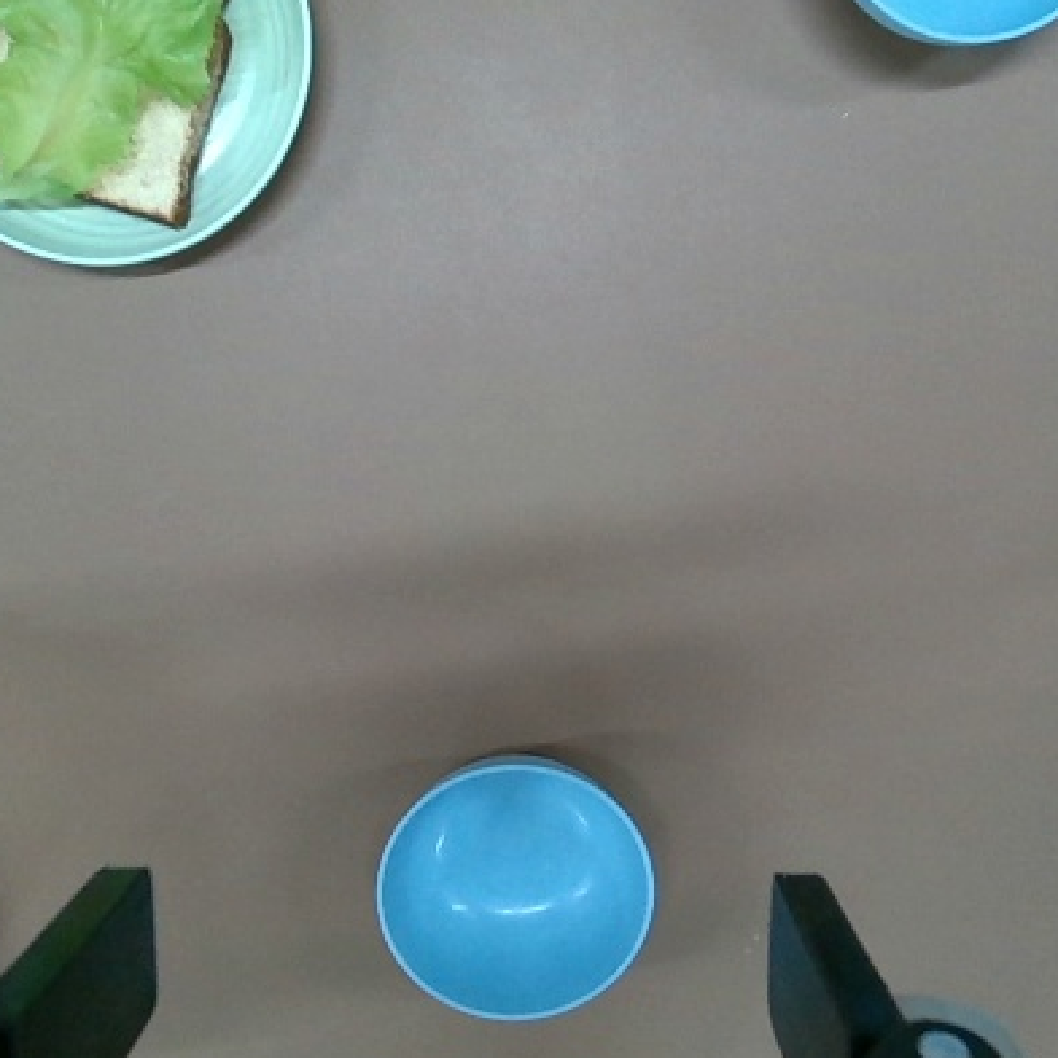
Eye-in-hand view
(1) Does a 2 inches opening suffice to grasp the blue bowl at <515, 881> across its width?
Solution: No
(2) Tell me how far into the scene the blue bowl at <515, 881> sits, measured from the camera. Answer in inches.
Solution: 21.4 inches
